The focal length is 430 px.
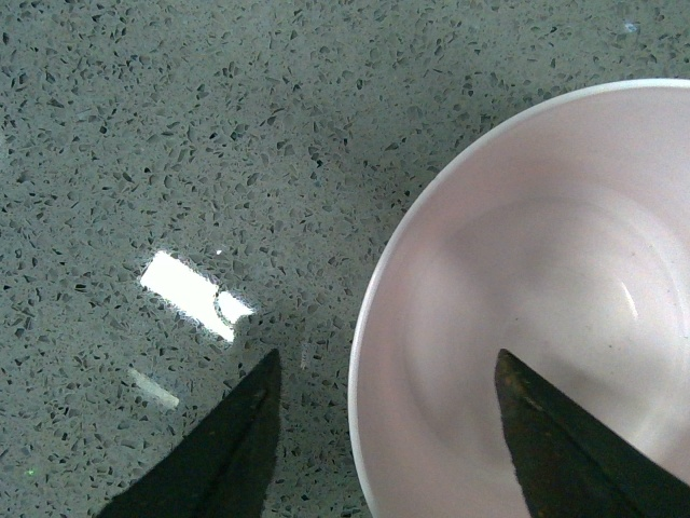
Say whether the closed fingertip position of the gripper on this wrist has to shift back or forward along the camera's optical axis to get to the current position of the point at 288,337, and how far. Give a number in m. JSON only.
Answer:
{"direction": "forward", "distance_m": 0.023}

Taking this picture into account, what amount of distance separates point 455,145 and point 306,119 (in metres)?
0.04

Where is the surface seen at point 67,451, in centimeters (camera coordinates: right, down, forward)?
(-8.0, 5.4, 12.2)

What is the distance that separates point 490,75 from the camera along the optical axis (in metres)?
0.12

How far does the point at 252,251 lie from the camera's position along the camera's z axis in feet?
0.40

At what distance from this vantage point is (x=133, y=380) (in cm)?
12.3

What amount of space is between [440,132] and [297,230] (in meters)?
0.05

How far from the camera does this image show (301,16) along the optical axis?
12.3cm

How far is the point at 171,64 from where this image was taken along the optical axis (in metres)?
0.12

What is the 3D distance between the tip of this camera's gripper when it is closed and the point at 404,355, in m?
0.02

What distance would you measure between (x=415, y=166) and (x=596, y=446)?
8.2cm

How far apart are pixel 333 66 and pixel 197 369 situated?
0.10 m

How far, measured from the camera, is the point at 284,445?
4.87 inches

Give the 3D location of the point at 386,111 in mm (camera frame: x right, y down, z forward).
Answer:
(12, -44, 124)

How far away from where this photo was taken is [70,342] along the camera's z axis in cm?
12.2

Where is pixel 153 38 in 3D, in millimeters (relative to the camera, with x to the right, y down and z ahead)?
(-55, -64, 121)

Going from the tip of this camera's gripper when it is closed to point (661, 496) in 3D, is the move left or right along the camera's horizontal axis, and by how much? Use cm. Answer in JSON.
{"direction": "right", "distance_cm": 3.6}

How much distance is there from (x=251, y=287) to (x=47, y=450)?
7.5 centimetres

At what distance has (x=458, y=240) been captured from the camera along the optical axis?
12.4 cm

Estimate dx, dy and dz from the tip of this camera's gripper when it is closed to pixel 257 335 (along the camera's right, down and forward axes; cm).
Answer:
(-3.3, -0.2, 2.3)

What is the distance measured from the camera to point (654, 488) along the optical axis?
2.40 inches

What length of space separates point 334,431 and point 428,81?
105 millimetres
